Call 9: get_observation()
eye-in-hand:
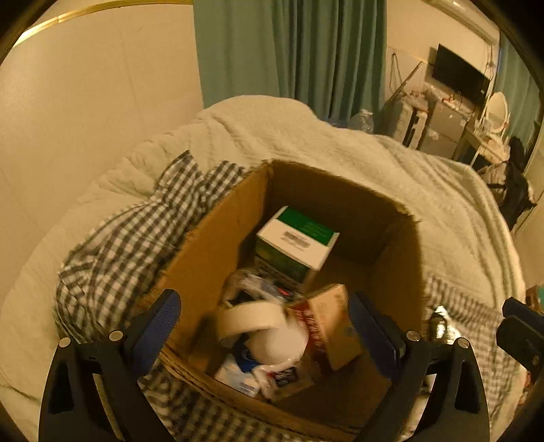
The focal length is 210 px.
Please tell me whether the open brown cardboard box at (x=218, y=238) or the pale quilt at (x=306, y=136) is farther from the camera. The pale quilt
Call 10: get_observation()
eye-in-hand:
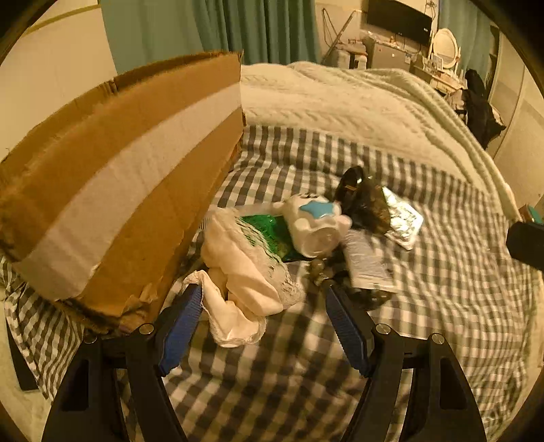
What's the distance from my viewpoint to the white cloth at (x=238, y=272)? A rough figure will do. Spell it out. One hundred twenty-one millimetres
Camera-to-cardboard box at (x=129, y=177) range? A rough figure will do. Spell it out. Eighty-two millimetres
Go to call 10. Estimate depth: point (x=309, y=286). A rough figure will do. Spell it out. One hundred forty-seven millimetres
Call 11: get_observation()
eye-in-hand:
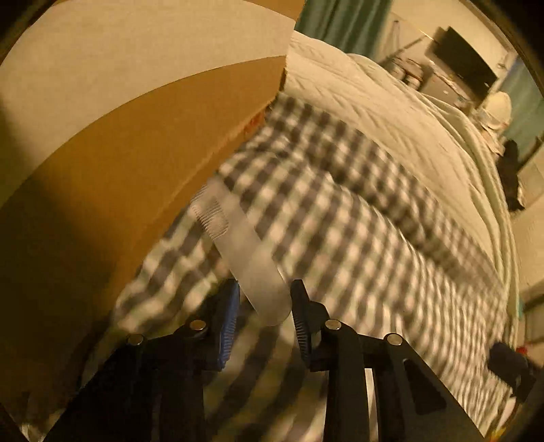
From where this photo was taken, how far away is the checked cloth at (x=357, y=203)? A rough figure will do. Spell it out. One hundred sixty-eight millimetres
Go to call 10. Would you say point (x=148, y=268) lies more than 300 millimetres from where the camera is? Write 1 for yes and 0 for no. 0
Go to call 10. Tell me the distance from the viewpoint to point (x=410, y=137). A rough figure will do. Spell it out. Two hundred sixty millimetres
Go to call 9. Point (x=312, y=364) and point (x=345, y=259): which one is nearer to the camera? Point (x=312, y=364)
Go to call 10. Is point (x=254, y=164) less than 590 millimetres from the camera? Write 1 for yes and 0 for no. 1
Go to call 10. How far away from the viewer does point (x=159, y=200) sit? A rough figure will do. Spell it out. One hundred twelve millimetres
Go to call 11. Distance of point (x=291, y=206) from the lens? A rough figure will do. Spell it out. One hundred fifty millimetres
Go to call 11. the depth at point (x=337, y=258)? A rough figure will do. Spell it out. One hundred forty millimetres
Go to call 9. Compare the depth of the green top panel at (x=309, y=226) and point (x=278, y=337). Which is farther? The green top panel at (x=309, y=226)
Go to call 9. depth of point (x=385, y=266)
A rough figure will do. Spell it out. Two hundred fifty-seven millimetres
